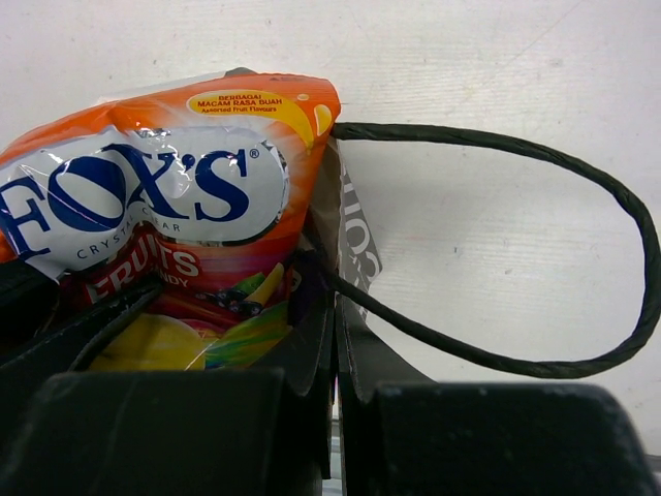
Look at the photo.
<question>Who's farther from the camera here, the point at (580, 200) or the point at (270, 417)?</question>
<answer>the point at (580, 200)</answer>
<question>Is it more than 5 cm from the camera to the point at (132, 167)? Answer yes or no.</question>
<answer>yes</answer>
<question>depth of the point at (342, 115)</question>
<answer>about 31.0 cm</answer>
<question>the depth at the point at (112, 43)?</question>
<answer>about 33.1 cm</answer>
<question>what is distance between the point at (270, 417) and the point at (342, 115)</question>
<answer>about 30.0 cm</answer>
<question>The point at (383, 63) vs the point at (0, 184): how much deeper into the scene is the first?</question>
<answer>about 20.2 cm</answer>
